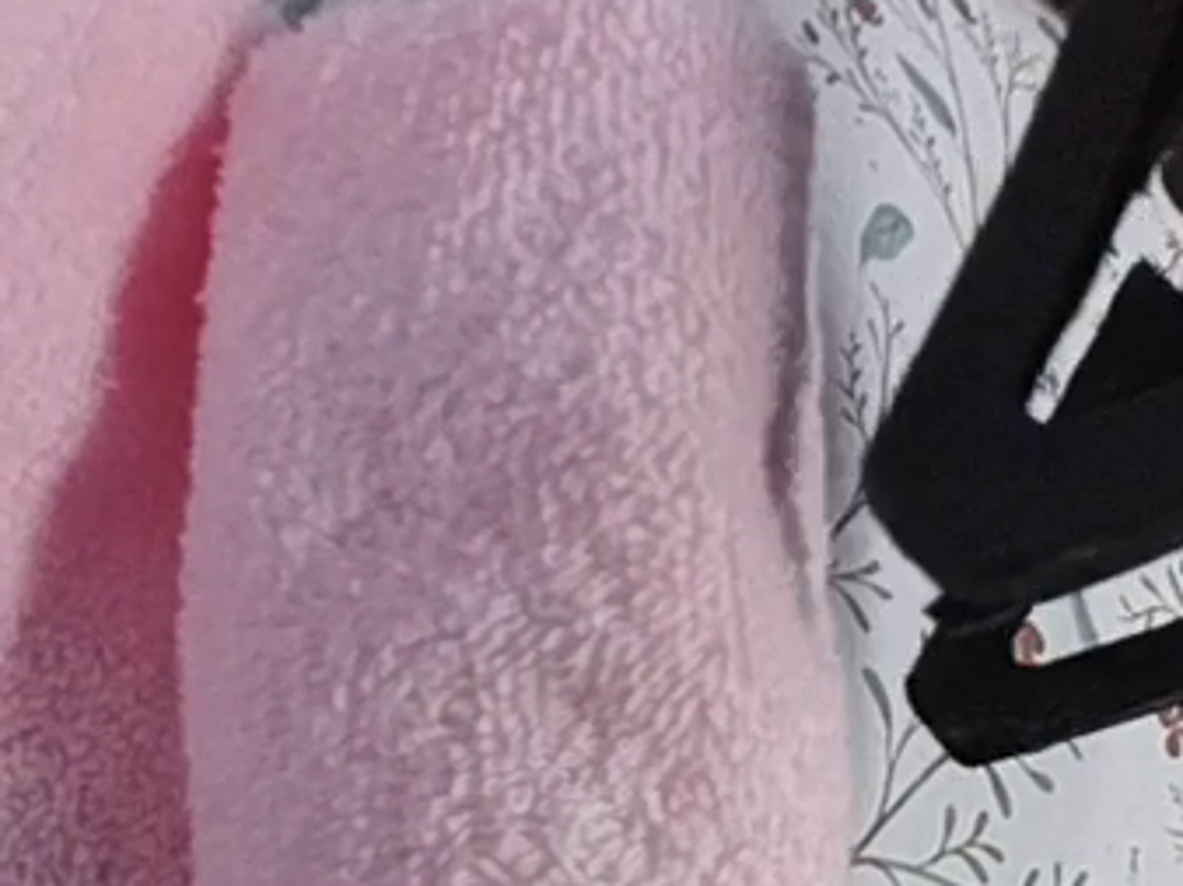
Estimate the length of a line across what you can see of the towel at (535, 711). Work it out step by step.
Actual size ≈ 5.3 cm
Edge pixels: (188, 730), (838, 696)
Apparent size = √((838 − 188)² + (730 − 696)²) = 651 px
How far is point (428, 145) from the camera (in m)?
0.10
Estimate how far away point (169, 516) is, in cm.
11.3
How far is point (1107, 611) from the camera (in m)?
0.24
